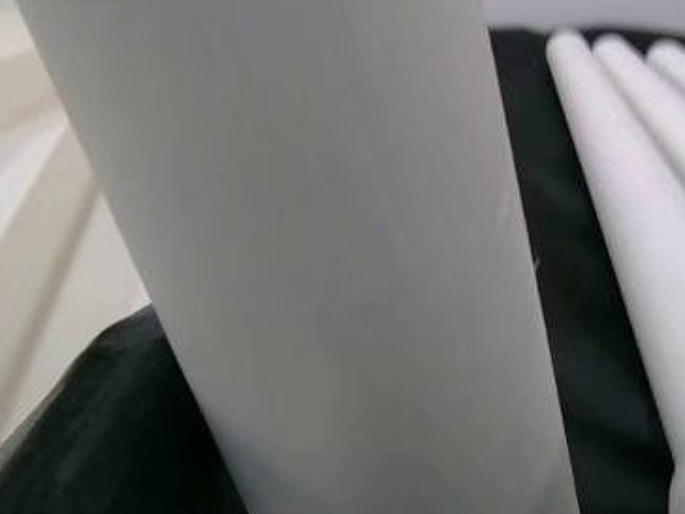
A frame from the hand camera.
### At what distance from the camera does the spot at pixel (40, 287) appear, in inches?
10.0

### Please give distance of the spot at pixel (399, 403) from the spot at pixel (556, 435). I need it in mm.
25

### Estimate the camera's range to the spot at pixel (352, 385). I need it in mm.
66

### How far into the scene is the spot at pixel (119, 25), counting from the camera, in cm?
5.6

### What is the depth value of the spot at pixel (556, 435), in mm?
82

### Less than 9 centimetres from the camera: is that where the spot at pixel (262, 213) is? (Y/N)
Y

